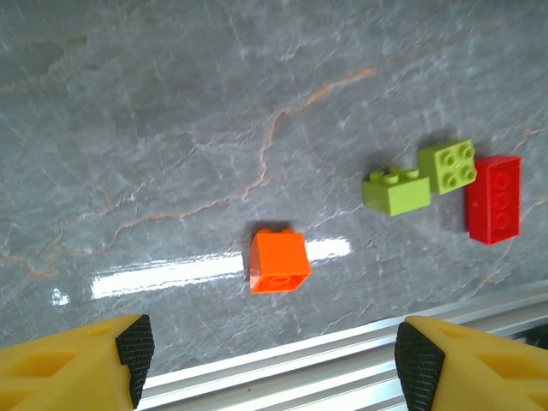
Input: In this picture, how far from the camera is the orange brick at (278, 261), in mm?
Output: about 204 millimetres
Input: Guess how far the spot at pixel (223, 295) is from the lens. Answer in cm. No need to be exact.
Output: about 23 centimetres
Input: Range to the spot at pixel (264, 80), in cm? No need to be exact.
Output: about 21 centimetres
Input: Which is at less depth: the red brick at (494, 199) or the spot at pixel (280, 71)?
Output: the spot at pixel (280, 71)
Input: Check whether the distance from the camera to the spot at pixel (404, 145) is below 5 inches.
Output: no
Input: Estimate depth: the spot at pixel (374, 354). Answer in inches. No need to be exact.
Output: about 11 inches
